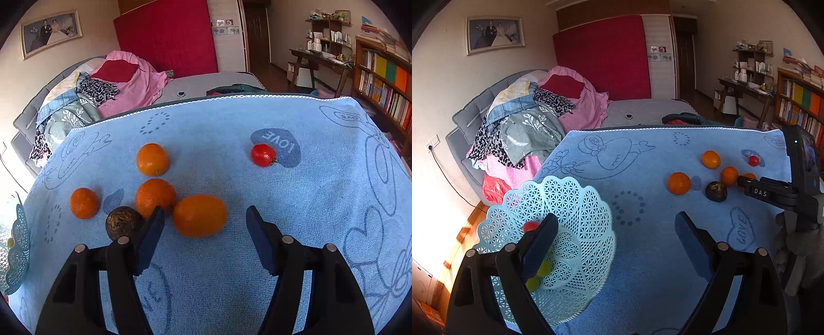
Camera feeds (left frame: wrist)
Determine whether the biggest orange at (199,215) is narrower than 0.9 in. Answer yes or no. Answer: no
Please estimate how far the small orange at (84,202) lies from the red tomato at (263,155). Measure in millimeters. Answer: 202
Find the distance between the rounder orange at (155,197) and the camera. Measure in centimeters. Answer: 12.2
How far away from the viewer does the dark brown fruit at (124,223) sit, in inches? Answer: 4.8
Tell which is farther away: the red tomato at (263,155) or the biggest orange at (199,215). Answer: red tomato
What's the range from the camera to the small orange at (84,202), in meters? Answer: 0.137
